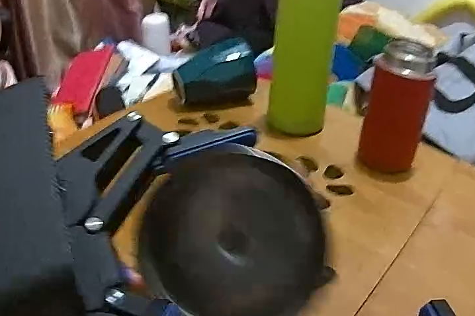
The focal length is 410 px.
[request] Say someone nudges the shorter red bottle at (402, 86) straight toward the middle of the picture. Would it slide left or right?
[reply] left
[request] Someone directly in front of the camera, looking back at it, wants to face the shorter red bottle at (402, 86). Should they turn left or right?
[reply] left
